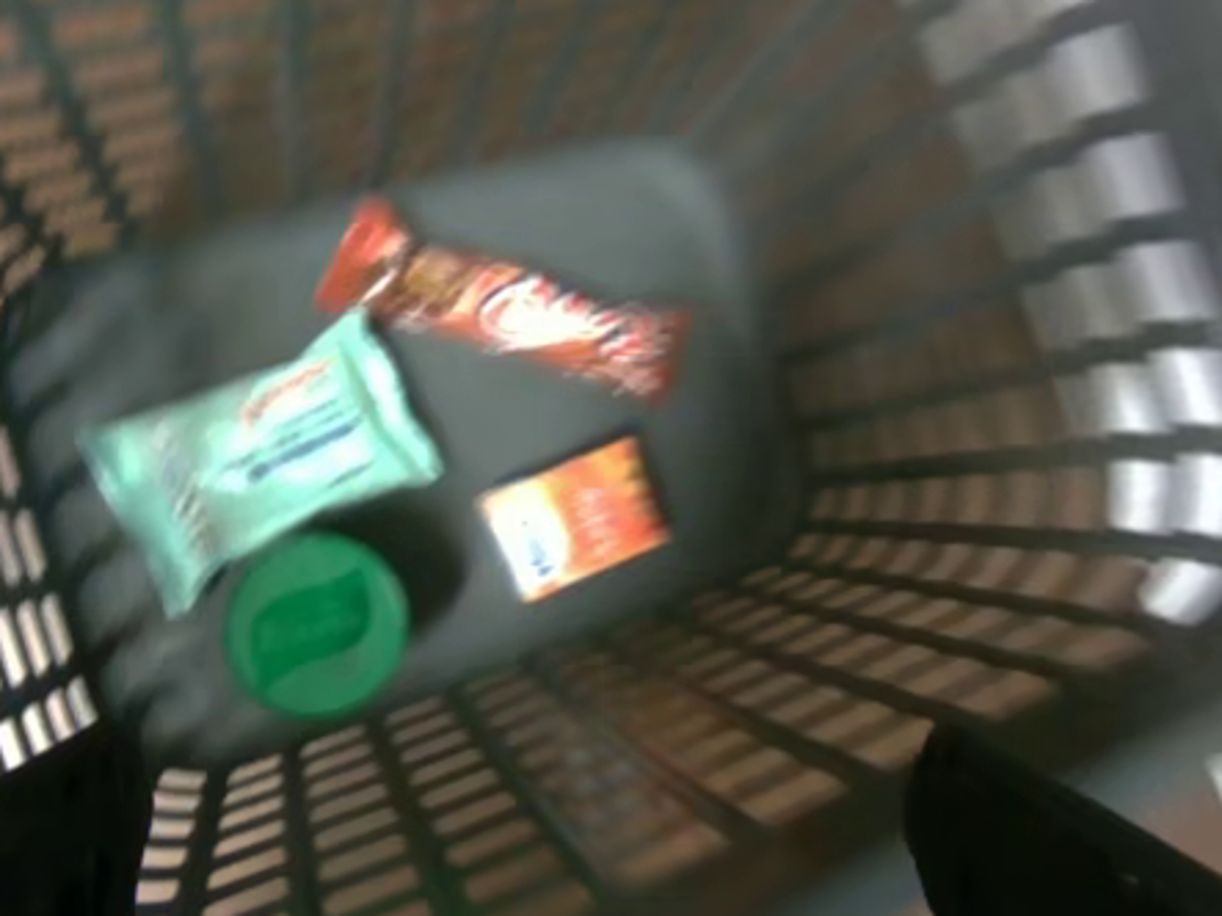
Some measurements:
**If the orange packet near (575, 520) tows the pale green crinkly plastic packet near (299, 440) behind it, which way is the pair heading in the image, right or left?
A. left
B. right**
B

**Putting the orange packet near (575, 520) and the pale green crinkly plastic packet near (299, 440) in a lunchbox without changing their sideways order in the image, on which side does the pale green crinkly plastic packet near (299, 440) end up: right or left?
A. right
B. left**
B

